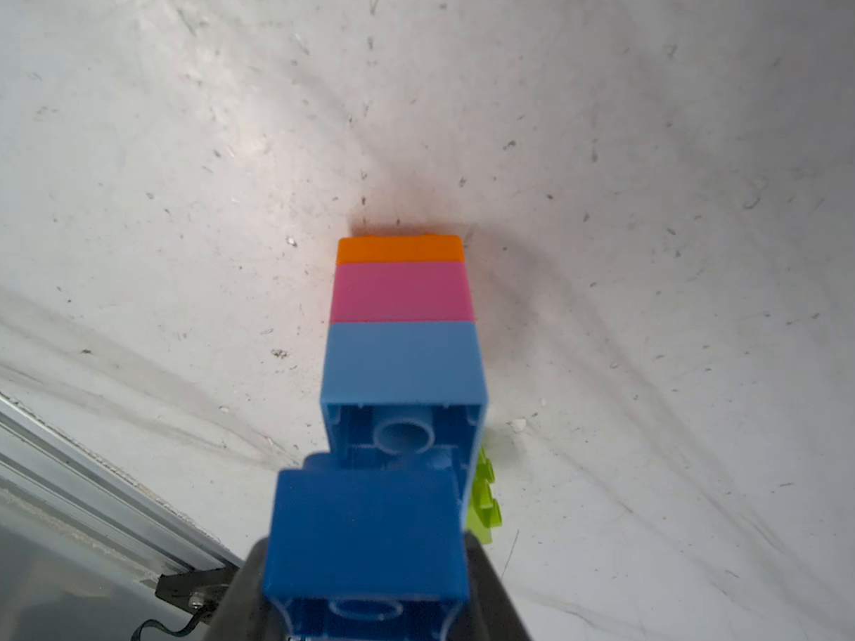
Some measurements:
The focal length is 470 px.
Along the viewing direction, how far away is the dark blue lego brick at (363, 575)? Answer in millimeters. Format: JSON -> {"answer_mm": 72}
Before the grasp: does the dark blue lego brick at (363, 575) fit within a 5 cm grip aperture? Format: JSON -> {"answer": true}
